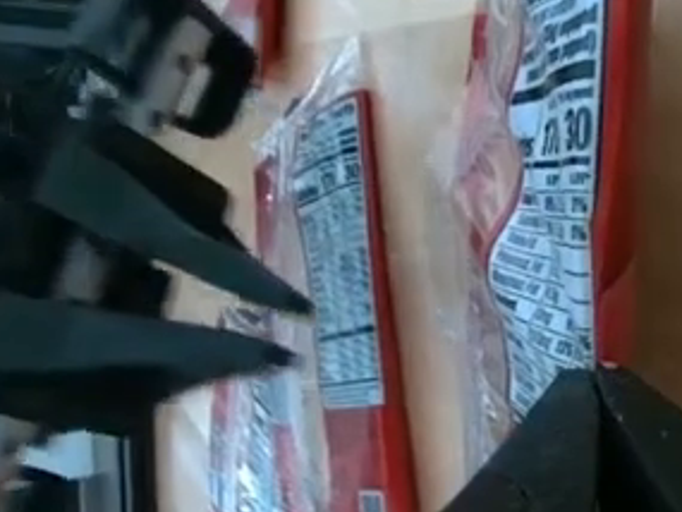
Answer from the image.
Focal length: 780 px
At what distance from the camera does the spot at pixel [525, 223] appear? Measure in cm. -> 12.9cm
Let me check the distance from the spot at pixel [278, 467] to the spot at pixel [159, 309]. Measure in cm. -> 11.3cm
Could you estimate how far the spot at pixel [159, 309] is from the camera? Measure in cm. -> 26.3cm
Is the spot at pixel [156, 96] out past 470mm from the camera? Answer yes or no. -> no
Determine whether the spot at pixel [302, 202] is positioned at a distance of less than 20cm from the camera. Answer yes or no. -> no
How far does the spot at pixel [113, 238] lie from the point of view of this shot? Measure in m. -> 0.218m
